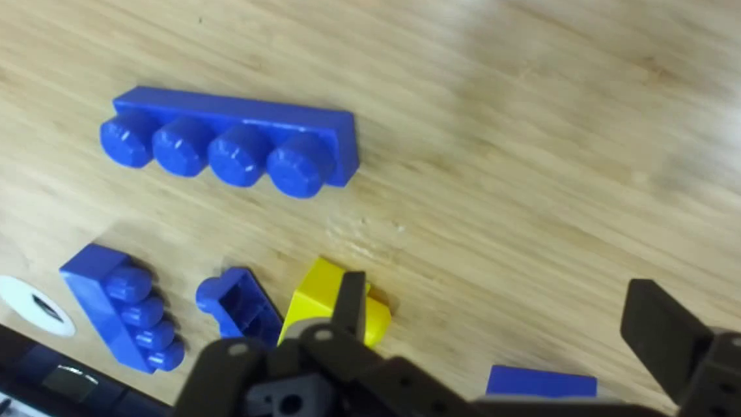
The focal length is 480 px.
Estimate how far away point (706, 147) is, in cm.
18.3
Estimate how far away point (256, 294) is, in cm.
34.2
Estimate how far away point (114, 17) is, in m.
0.236
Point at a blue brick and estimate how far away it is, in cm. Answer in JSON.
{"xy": [231, 298], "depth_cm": 32.6}
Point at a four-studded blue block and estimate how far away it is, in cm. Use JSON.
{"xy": [191, 129], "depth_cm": 22.9}
